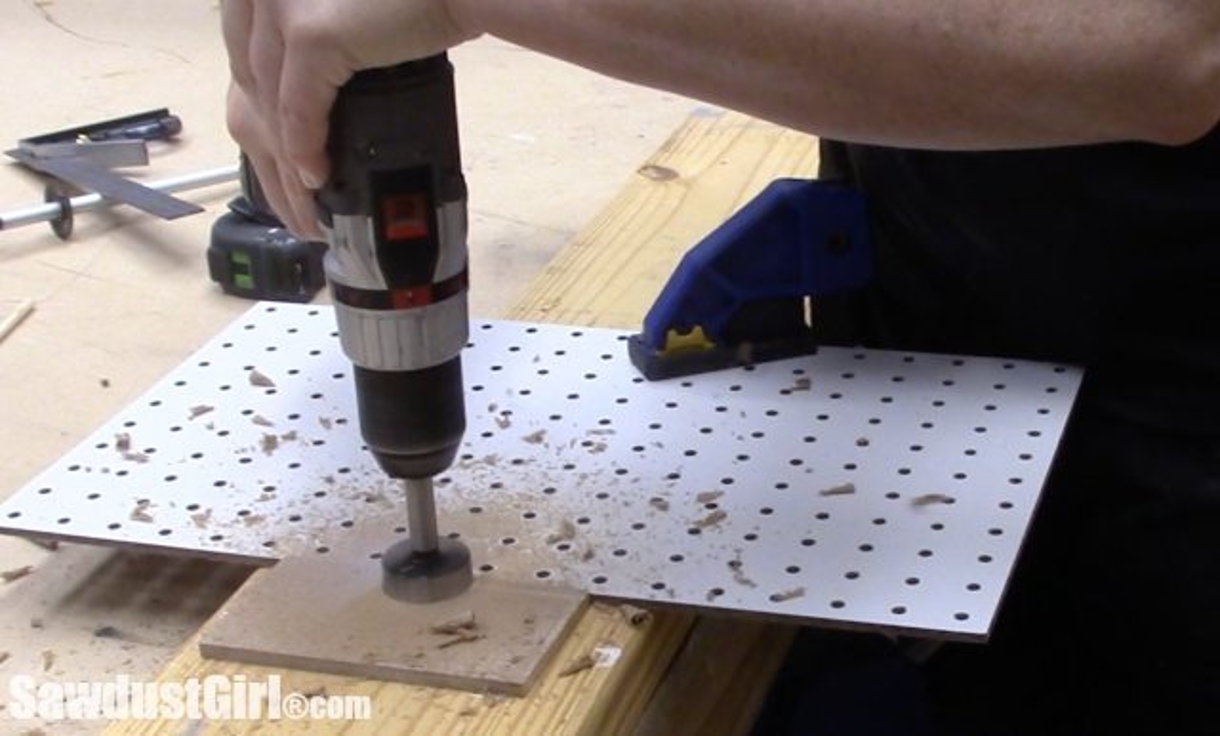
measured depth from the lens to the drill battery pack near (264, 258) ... 163.7 cm
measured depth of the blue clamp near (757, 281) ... 140.3 cm
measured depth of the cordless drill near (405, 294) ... 110.0 cm
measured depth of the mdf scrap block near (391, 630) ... 117.0 cm
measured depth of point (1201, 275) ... 129.8 cm
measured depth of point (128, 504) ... 128.3 cm
